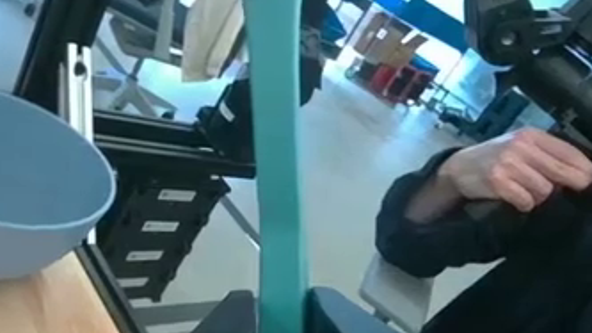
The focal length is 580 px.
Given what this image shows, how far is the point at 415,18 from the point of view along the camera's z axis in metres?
5.678

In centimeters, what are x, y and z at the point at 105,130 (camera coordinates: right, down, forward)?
(-19.0, -3.5, 56.1)

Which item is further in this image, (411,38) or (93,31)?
(411,38)

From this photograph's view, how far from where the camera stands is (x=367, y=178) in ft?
12.196

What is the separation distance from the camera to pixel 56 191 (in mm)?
382

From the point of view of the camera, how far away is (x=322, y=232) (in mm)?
2746

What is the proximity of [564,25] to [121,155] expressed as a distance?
41.0cm

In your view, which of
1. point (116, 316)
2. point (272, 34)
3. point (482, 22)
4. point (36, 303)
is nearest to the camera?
point (272, 34)

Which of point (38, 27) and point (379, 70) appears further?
point (379, 70)

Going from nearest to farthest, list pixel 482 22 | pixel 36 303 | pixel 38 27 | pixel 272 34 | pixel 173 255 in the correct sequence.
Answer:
pixel 272 34
pixel 36 303
pixel 38 27
pixel 482 22
pixel 173 255

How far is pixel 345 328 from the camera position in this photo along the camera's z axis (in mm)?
86

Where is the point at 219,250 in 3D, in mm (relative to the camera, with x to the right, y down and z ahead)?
(-299, 325, 2201)

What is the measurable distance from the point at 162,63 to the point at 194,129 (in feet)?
6.365

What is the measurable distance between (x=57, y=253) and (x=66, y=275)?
0.060 metres

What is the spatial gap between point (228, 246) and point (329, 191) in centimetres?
106.5

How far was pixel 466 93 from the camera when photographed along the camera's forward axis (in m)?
5.383

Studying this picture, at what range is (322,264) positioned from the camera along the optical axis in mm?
2469

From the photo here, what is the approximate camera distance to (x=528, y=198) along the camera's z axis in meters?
0.565

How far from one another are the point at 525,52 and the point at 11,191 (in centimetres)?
44.2

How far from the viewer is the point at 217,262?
2119 millimetres

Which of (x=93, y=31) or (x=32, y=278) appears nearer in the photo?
(x=32, y=278)

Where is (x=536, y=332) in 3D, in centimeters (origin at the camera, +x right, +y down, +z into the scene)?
(32.2, 22.4, 79.5)

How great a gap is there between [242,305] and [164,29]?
89.14 inches
